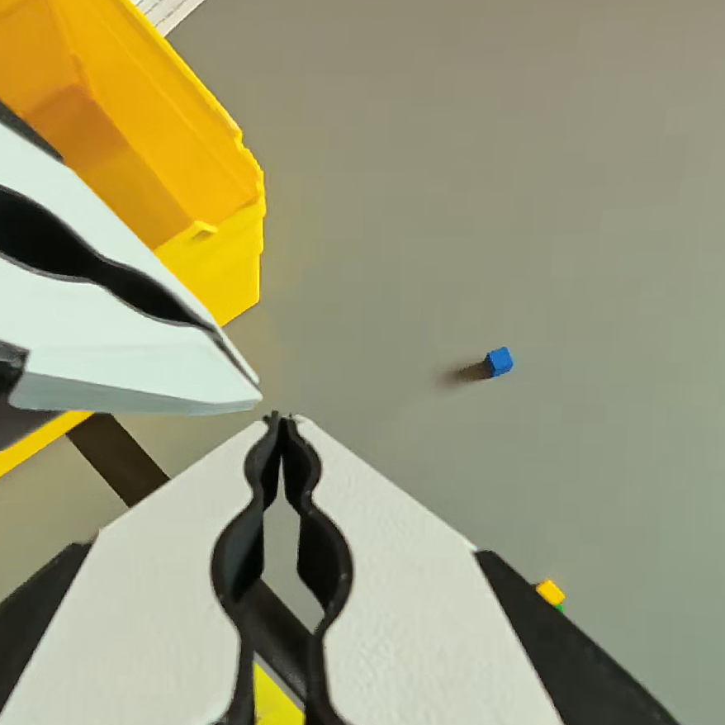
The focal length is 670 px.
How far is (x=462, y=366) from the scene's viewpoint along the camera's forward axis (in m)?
0.355

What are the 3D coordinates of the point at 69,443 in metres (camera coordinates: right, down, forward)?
(-0.152, 0.044, 0.324)

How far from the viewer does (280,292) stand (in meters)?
0.367

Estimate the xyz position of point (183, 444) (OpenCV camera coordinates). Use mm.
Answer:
(-93, 45, 328)

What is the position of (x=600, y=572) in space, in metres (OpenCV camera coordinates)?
(0.110, 0.102, 0.314)

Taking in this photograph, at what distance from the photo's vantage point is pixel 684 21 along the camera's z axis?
45.4 cm

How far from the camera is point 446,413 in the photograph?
1.128 feet

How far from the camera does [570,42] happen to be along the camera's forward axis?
44.5 cm

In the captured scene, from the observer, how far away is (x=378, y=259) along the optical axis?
37.9cm

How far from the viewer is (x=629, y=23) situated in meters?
0.453

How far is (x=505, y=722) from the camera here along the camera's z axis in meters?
0.067

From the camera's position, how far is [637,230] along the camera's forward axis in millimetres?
394
